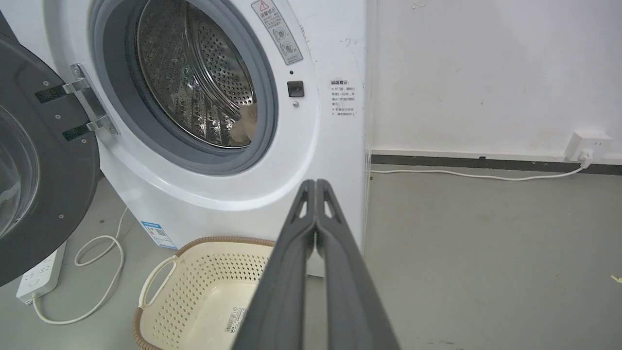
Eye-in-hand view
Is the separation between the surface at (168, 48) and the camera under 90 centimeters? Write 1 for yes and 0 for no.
1
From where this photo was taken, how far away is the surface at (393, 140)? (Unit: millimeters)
about 901 millimeters
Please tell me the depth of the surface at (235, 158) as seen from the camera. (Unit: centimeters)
about 44.6 centimeters
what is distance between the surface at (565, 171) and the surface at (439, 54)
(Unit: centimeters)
about 61.8 centimeters
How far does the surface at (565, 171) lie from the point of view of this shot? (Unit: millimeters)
about 785 millimeters
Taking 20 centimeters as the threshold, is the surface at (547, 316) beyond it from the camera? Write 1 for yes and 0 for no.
1
